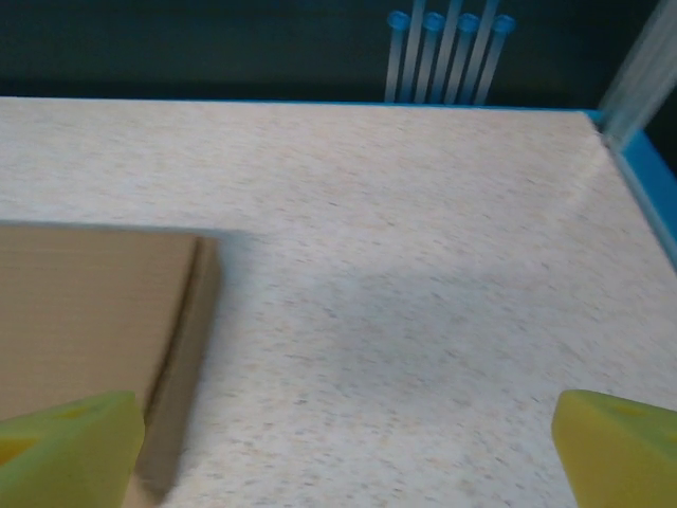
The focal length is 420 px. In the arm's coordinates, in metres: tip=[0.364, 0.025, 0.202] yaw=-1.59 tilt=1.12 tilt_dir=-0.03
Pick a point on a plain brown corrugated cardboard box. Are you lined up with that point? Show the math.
Plain brown corrugated cardboard box: pixel (107, 309)
Where the gripper would land if it went straight down: below the image
Error right in the image ≈ -0.145 m
Error up in the image ≈ 0.103 m
Image right, in the arm's axes = (cos(yaw), sin(yaw)) = (cos(-1.59), sin(-1.59)) = (-0.019, -1.000)
Image up, in the arm's axes = (-sin(yaw), cos(yaw)) = (1.000, -0.019)
Move = error right × image right + error up × image up = -0.145 × (-0.019, -1.000) + 0.103 × (1.000, -0.019) = (0.106, 0.143) m
Goal = tip + move = (0.364, 0.025) + (0.106, 0.143) = (0.470, 0.168) m
Distance to move = √(0.106² + 0.143²) = 0.178 m
Lined up (within 0.02 m)? 0.178 ≥ 0.02, so no
